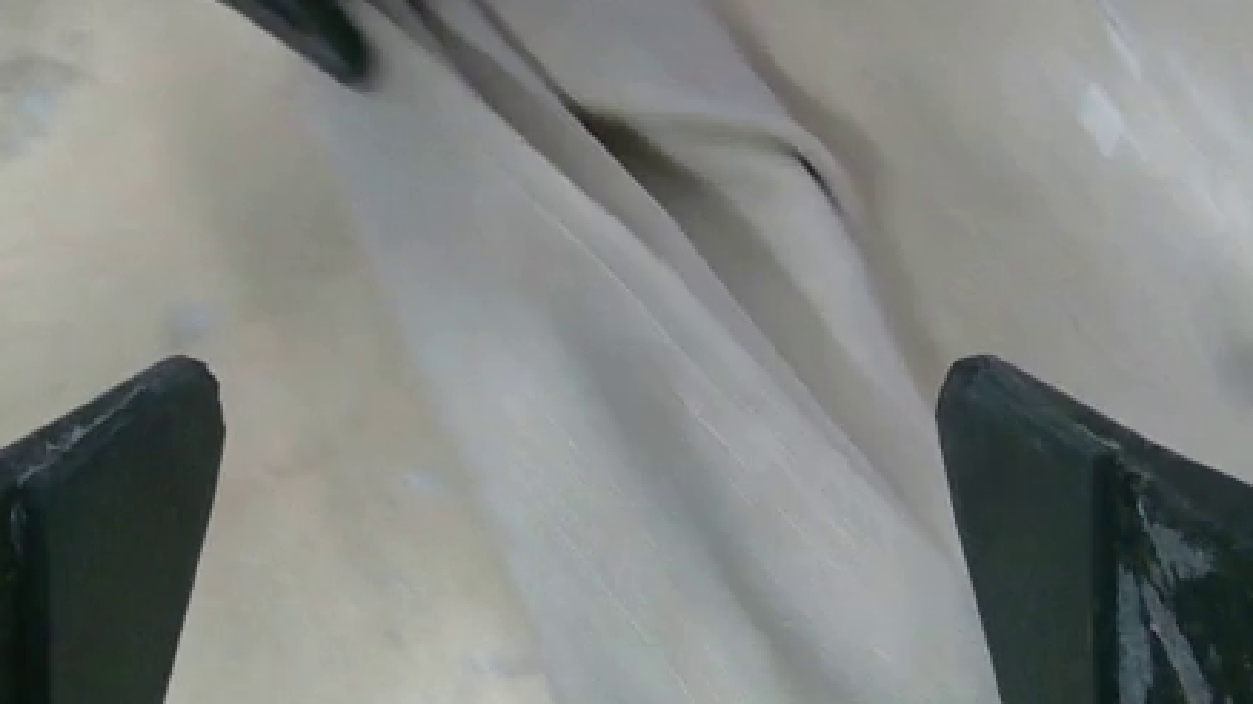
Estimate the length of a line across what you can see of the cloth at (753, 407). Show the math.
Physical span ≈ 8.5 cm
Endpoints: (490, 516), (897, 349)
Span in pixels = √((897 − 490)² + (516 − 349)²) = 440 px
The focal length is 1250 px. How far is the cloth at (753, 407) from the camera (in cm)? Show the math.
Depth = focal length × physical span / span in pixels = 1250 × 8.5 / 440 = 24.1 cm
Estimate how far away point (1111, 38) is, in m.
0.231
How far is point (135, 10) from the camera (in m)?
0.364
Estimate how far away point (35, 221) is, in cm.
34.8
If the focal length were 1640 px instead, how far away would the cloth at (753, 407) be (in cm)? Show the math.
Depth = focal length × physical span / span in pixels = 1640 × 8.5 / 440 = 31.7 cm
